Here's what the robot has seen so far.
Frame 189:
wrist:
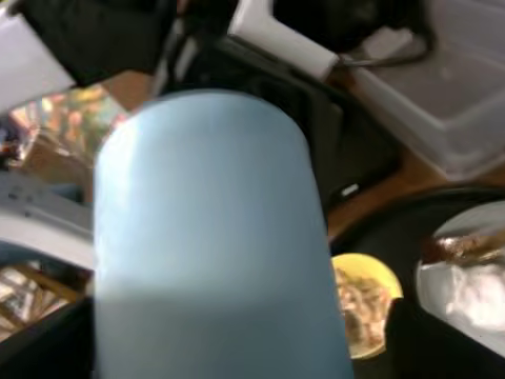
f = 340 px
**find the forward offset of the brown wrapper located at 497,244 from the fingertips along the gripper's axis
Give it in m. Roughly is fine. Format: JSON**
{"value_m": 0.23}

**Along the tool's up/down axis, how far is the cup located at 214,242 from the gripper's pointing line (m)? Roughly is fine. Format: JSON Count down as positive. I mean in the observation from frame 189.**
{"down_m": -0.03}

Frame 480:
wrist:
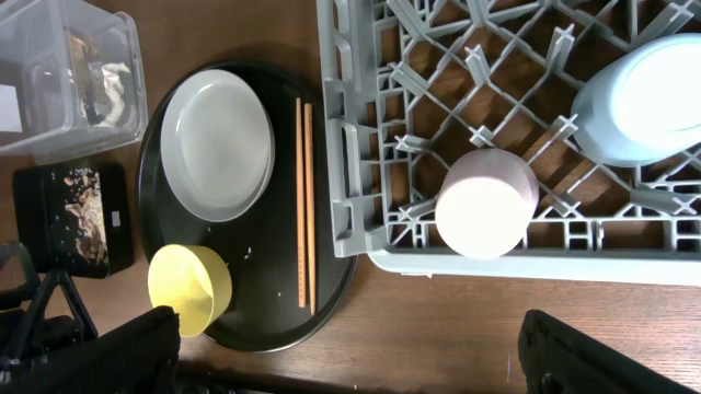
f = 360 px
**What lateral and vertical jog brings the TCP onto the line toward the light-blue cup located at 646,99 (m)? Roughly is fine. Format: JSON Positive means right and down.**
{"right_m": 0.16, "down_m": -0.04}

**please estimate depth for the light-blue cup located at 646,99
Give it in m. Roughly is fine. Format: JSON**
{"value_m": 0.19}

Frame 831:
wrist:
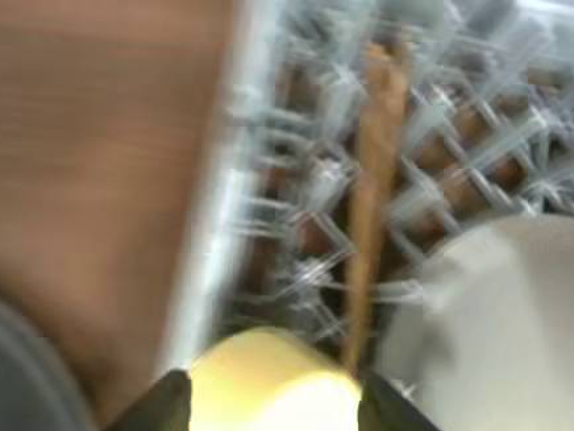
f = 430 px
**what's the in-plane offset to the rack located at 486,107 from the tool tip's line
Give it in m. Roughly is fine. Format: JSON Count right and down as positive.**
{"right_m": 0.16, "down_m": -0.03}

